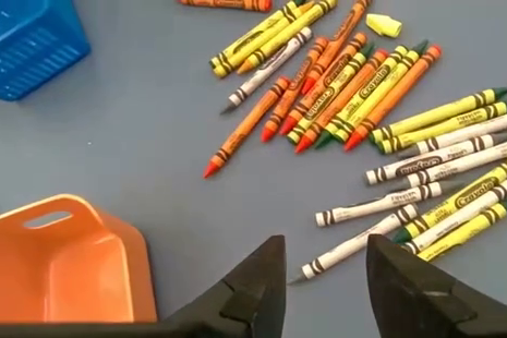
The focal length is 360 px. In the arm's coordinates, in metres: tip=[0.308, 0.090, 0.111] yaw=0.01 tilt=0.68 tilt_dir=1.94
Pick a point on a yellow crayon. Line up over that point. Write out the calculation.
Yellow crayon: pixel (484, 113)
Going straight down, the gripper lands at: (364, 273)
Error right in the image ≈ 0.079 m
Error up in the image ≈ 0.095 m
Image right, in the arm's axes = (cos(yaw), sin(yaw)) = (cos(0.01), sin(0.01)) = (1.000, 0.010)
Image up, in the arm's axes = (-sin(yaw), cos(yaw)) = (-0.010, 1.000)
Move = error right × image right + error up × image up = 0.079 × (1.000, 0.010) + 0.095 × (-0.010, 1.000) = (0.078, 0.096) m
Goal = tip + move = (0.308, 0.090) + (0.078, 0.096) = (0.386, 0.186) m
Distance to move = √(0.078² + 0.096²) = 0.124 m
Lined up to begin with (within 0.02 m)? 0.124 ≥ 0.02, so no
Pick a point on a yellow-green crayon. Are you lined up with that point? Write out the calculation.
Yellow-green crayon: pixel (355, 63)
Going straight down, the gripper lands at: (364, 273)
Error right in the image ≈ 0.002 m
Error up in the image ≈ 0.141 m
Image right, in the arm's axes = (cos(yaw), sin(yaw)) = (cos(0.01), sin(0.01)) = (1.000, 0.010)
Image up, in the arm's axes = (-sin(yaw), cos(yaw)) = (-0.010, 1.000)
Move = error right × image right + error up × image up = 0.002 × (1.000, 0.010) + 0.141 × (-0.010, 1.000) = (0.001, 0.141) m
Goal = tip + move = (0.308, 0.090) + (0.001, 0.141) = (0.309, 0.231) m
Distance to move = √(0.001² + 0.141²) = 0.141 m
Lined up (within 0.02 m)? 0.141 ≥ 0.02, so no
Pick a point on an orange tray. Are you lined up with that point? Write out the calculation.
Orange tray: pixel (58, 272)
Going straight down, the gripper lands at: (364, 273)
Error right in the image ≈ -0.219 m
Error up in the image ≈ 0.002 m
Image right, in the arm's axes = (cos(yaw), sin(yaw)) = (cos(0.01), sin(0.01)) = (1.000, 0.010)
Image up, in the arm's axes = (-sin(yaw), cos(yaw)) = (-0.010, 1.000)
Move = error right × image right + error up × image up = -0.219 × (1.000, 0.010) + 0.002 × (-0.010, 1.000) = (-0.219, 0.000) m
Goal = tip + move = (0.308, 0.090) + (-0.219, 0.000) = (0.089, 0.090) m
Distance to move = √((-0.219)² + 0.000²) = 0.219 m
Lined up (within 0.02 m)? 0.219 ≥ 0.02, so no
